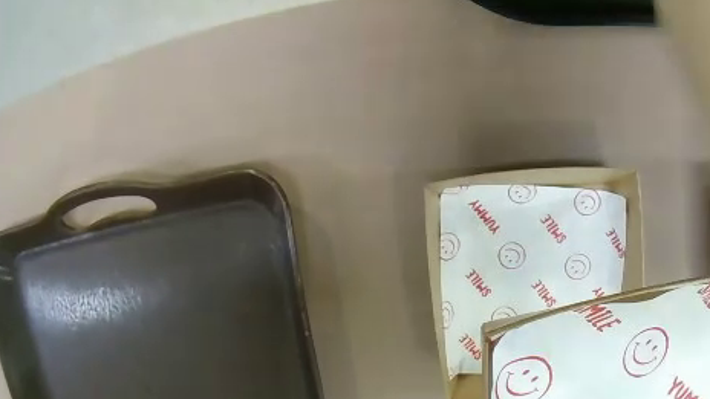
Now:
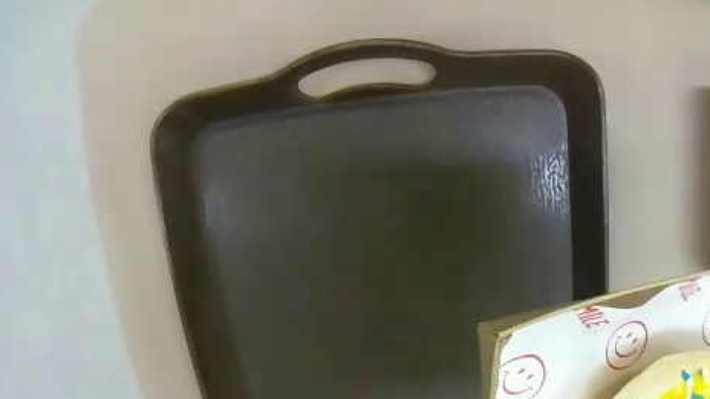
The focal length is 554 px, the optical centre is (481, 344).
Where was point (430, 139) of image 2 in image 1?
[166, 261]
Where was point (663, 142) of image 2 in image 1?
[383, 241]
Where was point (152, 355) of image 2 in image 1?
out of view
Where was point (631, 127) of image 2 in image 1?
[345, 229]
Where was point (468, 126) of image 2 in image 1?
[194, 245]
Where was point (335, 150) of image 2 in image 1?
[101, 274]
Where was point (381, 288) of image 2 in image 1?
[149, 391]
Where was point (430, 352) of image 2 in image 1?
out of view
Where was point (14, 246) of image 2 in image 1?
out of view
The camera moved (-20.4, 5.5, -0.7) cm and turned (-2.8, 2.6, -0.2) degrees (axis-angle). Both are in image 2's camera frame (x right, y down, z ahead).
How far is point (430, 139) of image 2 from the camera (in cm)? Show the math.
In image 1: (166, 261)
Lens distortion: too large to triangulate
Estimated depth ~ 33.7 cm
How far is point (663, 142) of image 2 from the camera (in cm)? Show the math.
In image 1: (383, 241)
Lens distortion: too large to triangulate
Estimated depth ~ 35.1 cm
